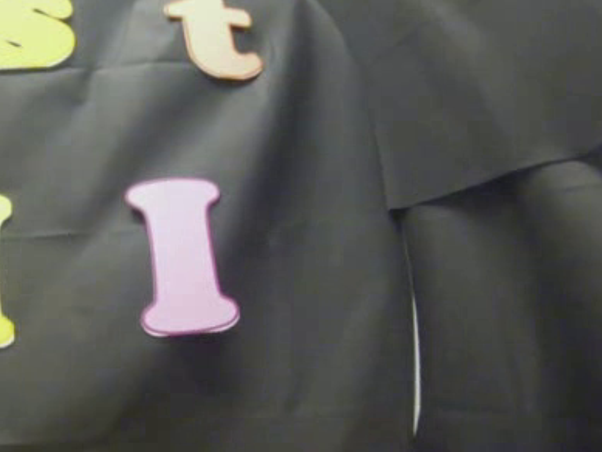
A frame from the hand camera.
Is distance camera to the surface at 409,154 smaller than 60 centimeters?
no
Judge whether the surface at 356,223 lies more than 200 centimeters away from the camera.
no
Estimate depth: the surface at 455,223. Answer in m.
~0.933 meters
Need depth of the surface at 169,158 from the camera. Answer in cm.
~92.0 centimeters
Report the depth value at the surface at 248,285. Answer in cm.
~89.8 centimeters
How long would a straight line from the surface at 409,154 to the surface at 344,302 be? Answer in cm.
~37.9 centimeters
